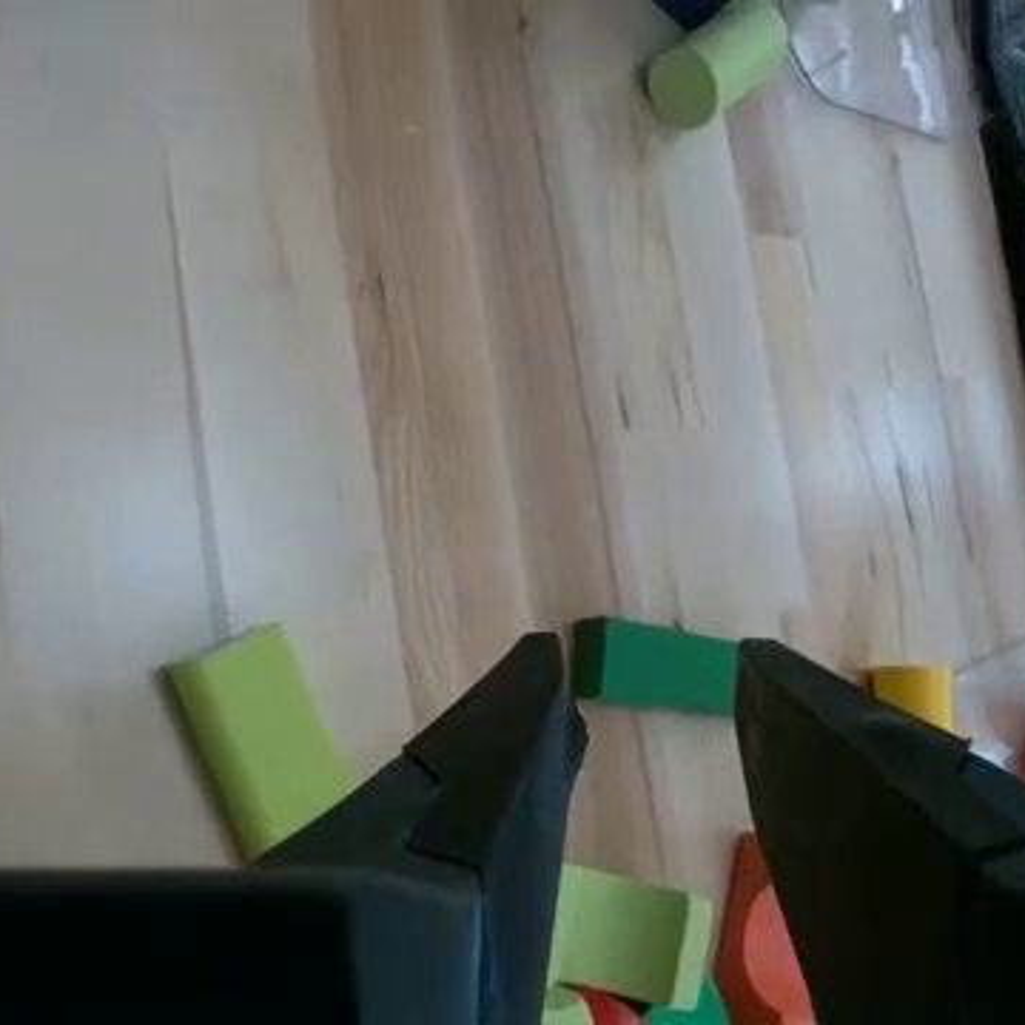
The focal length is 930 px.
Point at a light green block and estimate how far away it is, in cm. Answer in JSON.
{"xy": [271, 764], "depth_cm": 20.0}
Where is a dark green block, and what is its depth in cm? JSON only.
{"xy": [647, 667], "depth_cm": 27.6}
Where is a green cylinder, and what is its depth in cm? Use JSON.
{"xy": [704, 75], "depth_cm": 32.1}
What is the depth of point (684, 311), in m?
0.333
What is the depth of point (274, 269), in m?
0.235
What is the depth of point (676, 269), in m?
0.333
